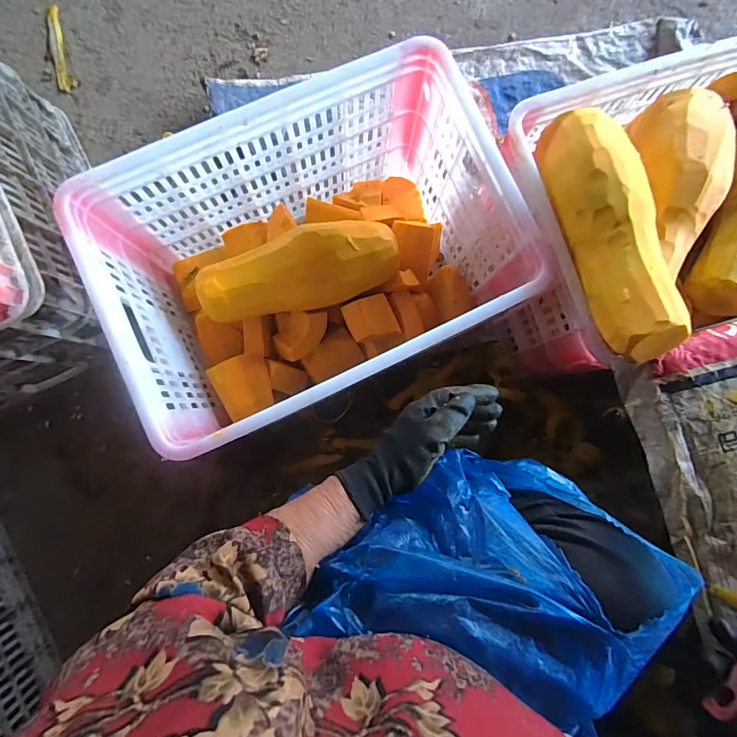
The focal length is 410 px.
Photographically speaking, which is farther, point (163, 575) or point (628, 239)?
point (628, 239)

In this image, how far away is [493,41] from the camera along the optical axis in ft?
2.66

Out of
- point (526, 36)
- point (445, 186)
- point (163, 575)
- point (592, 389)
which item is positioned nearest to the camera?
point (163, 575)

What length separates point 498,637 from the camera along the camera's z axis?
0.30 m

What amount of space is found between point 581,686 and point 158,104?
3.302 ft

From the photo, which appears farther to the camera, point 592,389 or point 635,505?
point 592,389

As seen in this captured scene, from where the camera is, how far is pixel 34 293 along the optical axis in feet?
1.51

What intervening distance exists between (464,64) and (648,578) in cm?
89.7

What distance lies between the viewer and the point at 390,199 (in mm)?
730

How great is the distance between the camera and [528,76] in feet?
2.61

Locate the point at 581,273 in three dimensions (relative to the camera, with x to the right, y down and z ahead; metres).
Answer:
(0.242, -0.108, 0.469)

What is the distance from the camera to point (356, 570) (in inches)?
13.63

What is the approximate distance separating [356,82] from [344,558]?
1.774ft

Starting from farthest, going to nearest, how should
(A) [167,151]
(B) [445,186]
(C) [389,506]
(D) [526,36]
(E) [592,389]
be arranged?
(D) [526,36] → (E) [592,389] → (B) [445,186] → (A) [167,151] → (C) [389,506]

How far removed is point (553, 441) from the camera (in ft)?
2.35

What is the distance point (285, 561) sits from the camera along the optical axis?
33.1 centimetres

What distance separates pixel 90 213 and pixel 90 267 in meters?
0.09

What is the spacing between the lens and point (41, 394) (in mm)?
700

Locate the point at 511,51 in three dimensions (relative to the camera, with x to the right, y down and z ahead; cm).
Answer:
(27.9, -61.9, 80.6)

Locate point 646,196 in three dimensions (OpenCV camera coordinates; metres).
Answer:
(0.305, -0.189, 0.452)

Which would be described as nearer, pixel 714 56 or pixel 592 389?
pixel 714 56

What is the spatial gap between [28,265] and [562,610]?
62.6cm

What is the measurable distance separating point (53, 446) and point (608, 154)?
3.061 feet
